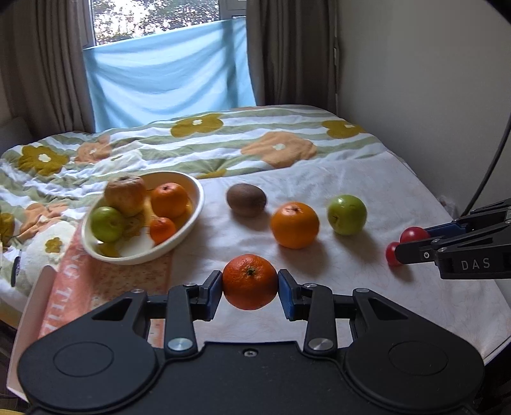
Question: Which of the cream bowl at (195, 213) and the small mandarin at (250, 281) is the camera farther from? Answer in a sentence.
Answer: Of the cream bowl at (195, 213) and the small mandarin at (250, 281), the one with the larger depth is the cream bowl.

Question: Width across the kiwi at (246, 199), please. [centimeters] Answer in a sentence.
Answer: The span of the kiwi at (246, 199) from edge to edge is 5.8 centimeters.

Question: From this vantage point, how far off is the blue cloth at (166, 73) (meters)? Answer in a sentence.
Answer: Along the camera's viewing axis, the blue cloth at (166, 73) is 1.260 meters out.

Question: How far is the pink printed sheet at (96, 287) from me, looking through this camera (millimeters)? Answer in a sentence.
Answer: The camera is separated from the pink printed sheet at (96, 287) by 259 millimeters.

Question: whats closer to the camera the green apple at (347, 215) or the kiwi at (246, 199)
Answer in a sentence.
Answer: Between the green apple at (347, 215) and the kiwi at (246, 199), the one closer to the camera is the green apple.

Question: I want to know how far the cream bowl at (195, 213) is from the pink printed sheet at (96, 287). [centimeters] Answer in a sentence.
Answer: The vector from the cream bowl at (195, 213) to the pink printed sheet at (96, 287) has a length of 17.1 centimeters.

